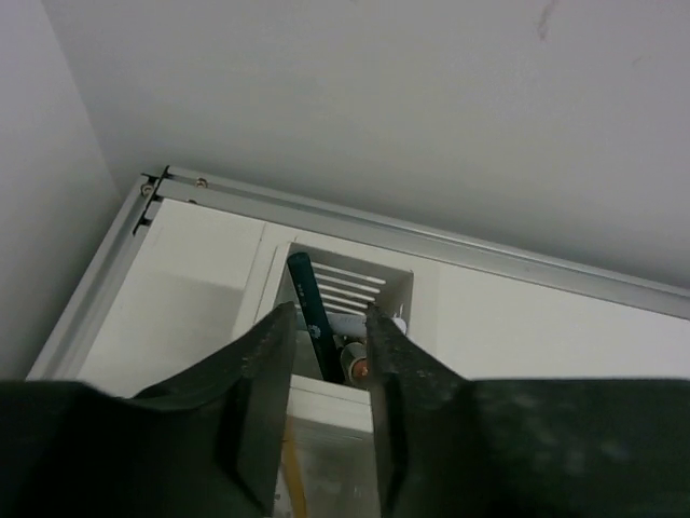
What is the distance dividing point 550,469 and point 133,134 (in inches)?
19.13

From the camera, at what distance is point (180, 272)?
14.10 inches

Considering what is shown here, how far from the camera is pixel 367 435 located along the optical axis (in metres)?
0.205

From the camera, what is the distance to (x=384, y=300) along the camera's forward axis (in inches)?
10.73

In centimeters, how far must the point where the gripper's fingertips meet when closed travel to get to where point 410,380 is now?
7.1

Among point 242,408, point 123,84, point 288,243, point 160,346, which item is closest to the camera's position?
point 242,408

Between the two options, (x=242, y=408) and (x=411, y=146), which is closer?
(x=242, y=408)

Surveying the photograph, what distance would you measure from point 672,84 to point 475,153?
0.152 m

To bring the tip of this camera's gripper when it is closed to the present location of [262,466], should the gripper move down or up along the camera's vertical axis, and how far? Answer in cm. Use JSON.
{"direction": "down", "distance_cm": 2.5}

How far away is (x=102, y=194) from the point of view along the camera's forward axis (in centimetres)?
48.0

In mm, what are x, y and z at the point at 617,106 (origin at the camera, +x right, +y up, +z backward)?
(217, 124, -338)

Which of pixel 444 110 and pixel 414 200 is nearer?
pixel 444 110

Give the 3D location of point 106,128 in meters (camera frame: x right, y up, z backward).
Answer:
(-0.250, 0.134, -0.430)

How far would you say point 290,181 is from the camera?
1.482 ft

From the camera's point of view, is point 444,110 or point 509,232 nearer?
point 444,110

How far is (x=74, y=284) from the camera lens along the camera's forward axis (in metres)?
0.460

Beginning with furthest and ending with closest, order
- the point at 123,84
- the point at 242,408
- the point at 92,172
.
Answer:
1. the point at 92,172
2. the point at 123,84
3. the point at 242,408

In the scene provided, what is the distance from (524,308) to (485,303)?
0.041 metres

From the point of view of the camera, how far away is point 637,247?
462mm

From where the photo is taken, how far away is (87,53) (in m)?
0.364

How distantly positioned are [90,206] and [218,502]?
483mm

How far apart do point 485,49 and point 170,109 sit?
285 mm

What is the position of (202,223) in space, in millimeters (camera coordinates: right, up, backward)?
(-135, 33, -387)

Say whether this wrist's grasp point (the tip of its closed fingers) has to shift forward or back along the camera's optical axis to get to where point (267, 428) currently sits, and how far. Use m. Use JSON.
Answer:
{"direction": "back", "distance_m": 0.055}

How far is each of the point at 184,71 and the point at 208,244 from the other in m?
0.151

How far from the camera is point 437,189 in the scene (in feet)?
1.425

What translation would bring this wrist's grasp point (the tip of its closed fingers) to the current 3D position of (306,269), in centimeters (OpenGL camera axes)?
(-1.7, 1.3, -8.7)
